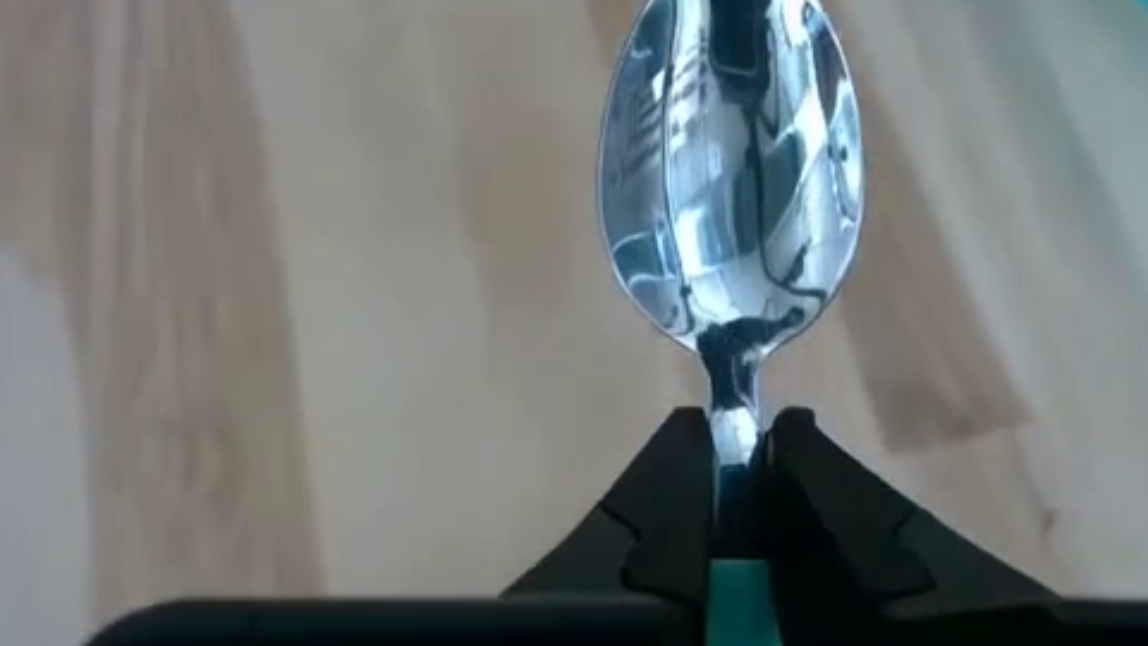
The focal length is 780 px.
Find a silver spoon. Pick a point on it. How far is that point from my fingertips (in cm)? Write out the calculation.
Where the fingertips would meet: pixel (734, 444), depth ~ 10.9 cm
Silver spoon: pixel (733, 142), depth ~ 10.8 cm
Ahead = object depth - fingertip depth = 10.8 - 10.9 = -0.1 cm
Right of the fingertips ~ 0.0 cm
Down from the fingertips ~ -4.2 cm
Distance = sqrt(ahead**2 + right**2 + down**2) = sqrt((-0.1)**2 + 0.0**2 + (-4.2)**2) = 4.2 cm
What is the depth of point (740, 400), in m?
0.11
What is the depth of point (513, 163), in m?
0.21
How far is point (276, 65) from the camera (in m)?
0.21
